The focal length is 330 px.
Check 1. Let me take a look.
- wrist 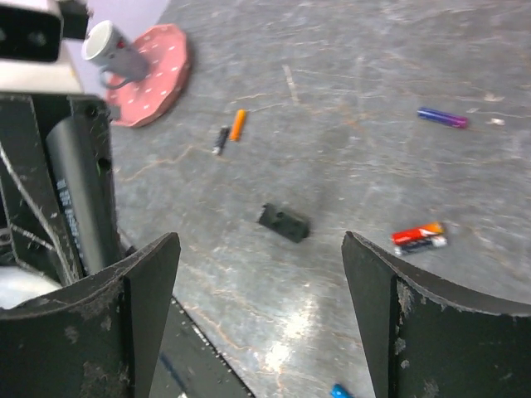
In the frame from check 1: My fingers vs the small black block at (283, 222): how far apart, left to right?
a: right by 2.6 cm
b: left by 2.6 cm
a: right by 2.6 cm
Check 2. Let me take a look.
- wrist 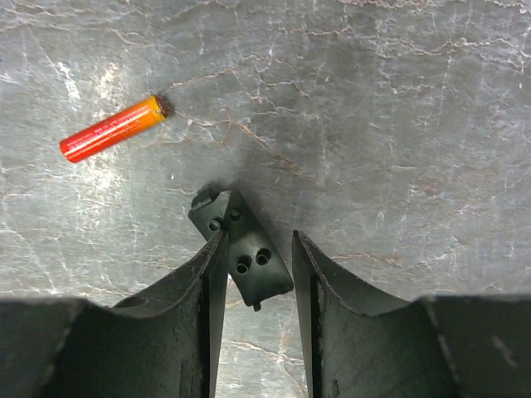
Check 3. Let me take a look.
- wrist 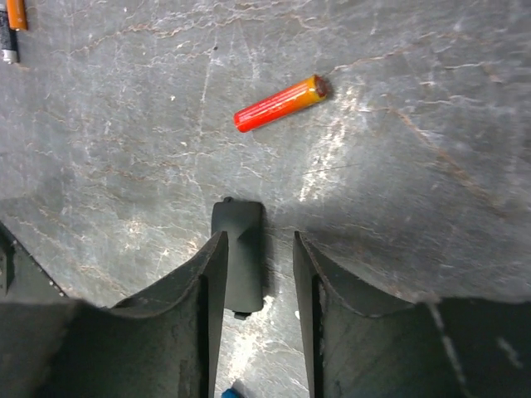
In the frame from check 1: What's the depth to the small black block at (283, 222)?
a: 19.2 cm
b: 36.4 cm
b: 36.4 cm
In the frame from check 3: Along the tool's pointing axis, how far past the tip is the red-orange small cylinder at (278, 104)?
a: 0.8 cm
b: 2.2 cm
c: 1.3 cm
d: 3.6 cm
d: 3.6 cm
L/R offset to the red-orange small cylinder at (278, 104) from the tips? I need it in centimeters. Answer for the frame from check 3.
Right by 0.9 cm.
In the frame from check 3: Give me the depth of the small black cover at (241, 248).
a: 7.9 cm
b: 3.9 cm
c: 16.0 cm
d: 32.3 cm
c: 16.0 cm
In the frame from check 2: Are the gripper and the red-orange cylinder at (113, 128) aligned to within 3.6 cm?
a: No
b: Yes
a: No
